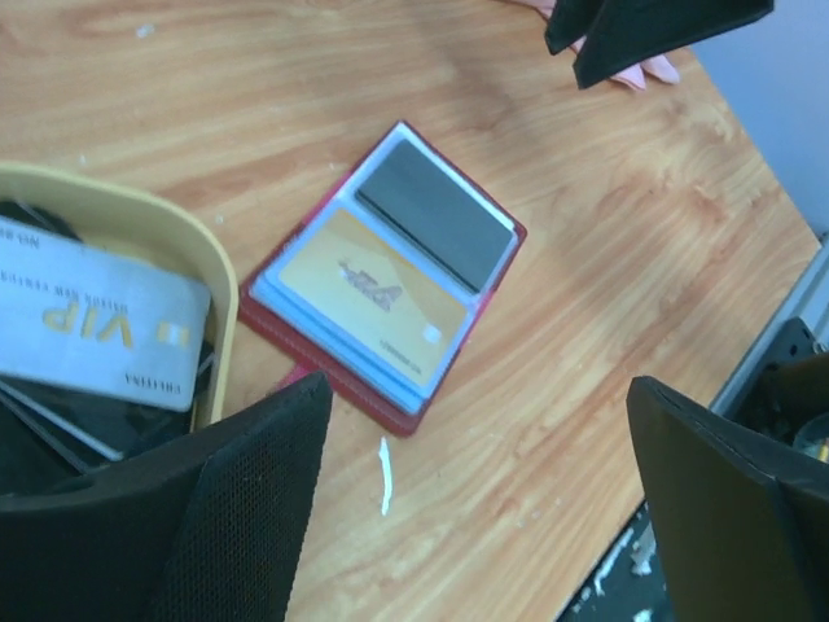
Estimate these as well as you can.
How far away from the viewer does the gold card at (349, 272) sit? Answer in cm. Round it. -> 27 centimetres
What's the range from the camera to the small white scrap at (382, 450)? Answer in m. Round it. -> 0.26 metres
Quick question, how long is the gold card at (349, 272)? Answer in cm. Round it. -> 9 centimetres
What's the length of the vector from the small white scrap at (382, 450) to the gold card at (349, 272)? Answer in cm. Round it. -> 9 centimetres
